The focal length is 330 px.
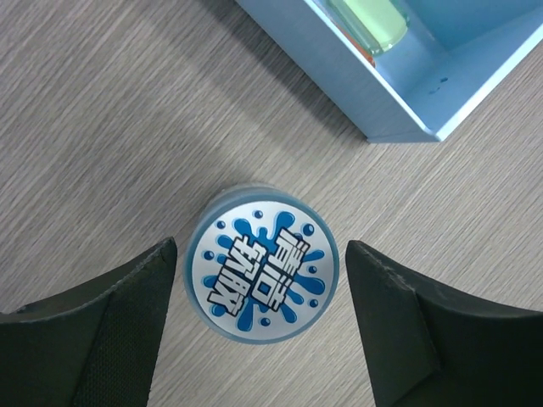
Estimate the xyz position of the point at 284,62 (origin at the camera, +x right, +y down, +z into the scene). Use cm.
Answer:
(0.7, -8.3, 19.3)

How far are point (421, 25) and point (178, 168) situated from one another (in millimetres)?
163

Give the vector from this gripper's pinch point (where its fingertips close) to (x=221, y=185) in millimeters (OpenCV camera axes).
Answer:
(-27, -30, 48)

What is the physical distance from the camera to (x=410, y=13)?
0.190 m

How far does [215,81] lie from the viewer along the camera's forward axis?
190mm

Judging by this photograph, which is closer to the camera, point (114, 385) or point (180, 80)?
point (114, 385)

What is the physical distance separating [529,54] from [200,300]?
0.248 metres

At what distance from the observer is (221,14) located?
0.186 meters

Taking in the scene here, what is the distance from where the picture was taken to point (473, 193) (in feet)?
0.714

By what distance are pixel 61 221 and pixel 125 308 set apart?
12.6 cm

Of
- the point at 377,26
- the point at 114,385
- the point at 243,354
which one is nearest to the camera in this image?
the point at 114,385

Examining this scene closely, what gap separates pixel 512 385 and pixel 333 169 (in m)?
0.157

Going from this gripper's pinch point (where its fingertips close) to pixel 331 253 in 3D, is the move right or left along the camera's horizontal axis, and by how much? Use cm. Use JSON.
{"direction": "right", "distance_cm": 2.6}

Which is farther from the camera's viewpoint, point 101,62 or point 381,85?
point 101,62

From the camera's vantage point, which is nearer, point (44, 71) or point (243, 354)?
point (44, 71)

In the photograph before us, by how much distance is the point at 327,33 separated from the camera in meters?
0.130

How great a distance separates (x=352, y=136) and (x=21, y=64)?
0.617 feet

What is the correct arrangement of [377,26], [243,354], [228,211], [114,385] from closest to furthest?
[114,385] → [228,211] → [377,26] → [243,354]

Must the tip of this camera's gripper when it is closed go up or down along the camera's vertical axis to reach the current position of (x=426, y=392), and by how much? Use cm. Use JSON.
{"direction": "down", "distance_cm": 2.7}

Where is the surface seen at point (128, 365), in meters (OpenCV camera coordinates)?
(-0.041, 0.046, 0.094)

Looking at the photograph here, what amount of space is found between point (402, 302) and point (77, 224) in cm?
17.8

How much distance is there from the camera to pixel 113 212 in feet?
0.628

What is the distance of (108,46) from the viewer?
181 mm

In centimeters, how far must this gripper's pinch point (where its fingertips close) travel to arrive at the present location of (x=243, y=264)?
2.8

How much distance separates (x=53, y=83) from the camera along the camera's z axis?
0.180m

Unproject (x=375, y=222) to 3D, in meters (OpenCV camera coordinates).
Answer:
(0.066, 0.011, 0.212)

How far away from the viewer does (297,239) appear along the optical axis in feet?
0.400
